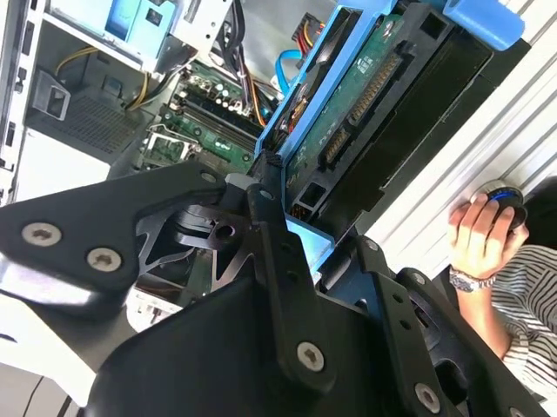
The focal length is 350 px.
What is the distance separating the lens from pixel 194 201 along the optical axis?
10.0cm

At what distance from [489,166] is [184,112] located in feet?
1.471

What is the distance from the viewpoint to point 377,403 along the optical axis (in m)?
0.069

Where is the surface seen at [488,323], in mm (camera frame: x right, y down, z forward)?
(412, 228, 665)

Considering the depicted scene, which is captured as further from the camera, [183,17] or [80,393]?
[183,17]

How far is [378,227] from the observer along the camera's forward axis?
0.576m

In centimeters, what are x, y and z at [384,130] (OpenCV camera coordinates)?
(3.5, -2.5, 11.2)

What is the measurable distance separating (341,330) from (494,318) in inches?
29.11

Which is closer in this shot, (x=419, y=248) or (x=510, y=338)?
(x=419, y=248)

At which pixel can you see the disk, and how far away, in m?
(365, 95), 0.110 m

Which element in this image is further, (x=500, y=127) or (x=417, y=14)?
(x=500, y=127)

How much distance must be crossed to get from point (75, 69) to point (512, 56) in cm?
45.3

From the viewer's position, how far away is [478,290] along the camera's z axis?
59.2cm

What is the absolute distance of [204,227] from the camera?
110 millimetres

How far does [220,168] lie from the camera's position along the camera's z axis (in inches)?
19.40

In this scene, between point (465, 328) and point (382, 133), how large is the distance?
6.5 centimetres

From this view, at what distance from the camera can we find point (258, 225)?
96 mm

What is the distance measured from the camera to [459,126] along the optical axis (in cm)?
29.9
